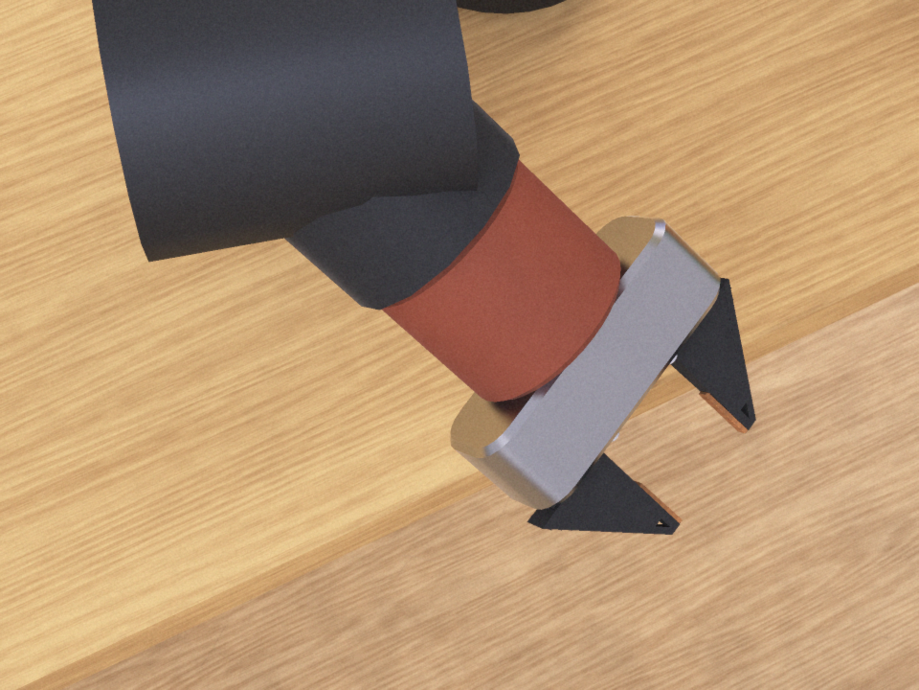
camera to point (267, 243) distance pls
=> around 82.6 centimeters
What's the straight distance from point (267, 243) over to point (477, 464)?
=> around 23.2 centimeters
Answer this for the image: point (340, 627) closer to the camera than point (567, 502)?
=> no
Depth estimate for point (477, 464), please.
=> around 63.2 centimeters
What's the range from the camera to point (653, 352)?
=> around 62.8 centimeters
Could you estimate how far point (779, 247) is from the camera?
=> around 82.9 centimeters
